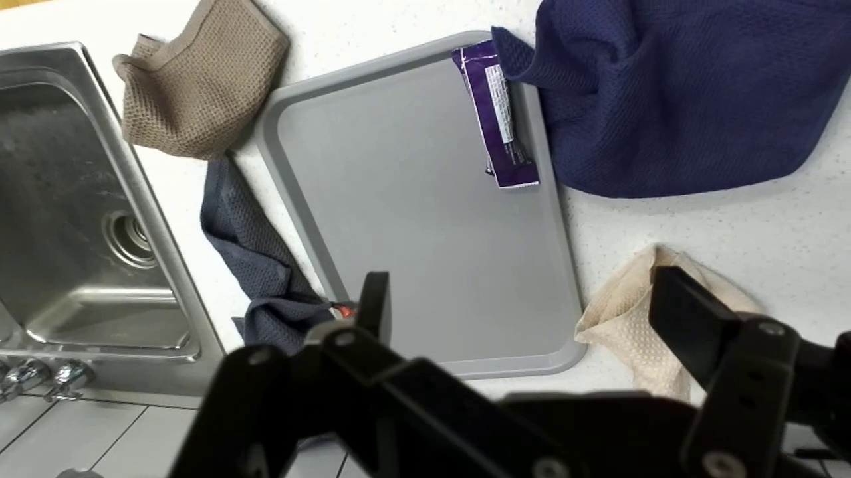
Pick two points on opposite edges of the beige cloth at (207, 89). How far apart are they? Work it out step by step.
Actual size ≈ 12.7 cm
Edges: (162, 43), (244, 127)
Size in the image = √((244 − 162)² + (127 − 43)²) = 117 px
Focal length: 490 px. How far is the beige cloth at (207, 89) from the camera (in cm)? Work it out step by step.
Distance from the camera = focal length × actual size / size in the image = 490 × 12.7 / 117 = 53.2 cm
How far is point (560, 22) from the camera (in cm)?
41.2
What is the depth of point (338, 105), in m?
0.508
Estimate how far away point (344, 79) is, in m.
0.482
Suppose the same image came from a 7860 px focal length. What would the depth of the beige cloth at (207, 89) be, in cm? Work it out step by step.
Distance from the camera = focal length × actual size / size in the image = 7860 × 12.7 / 117 = 853.2 cm
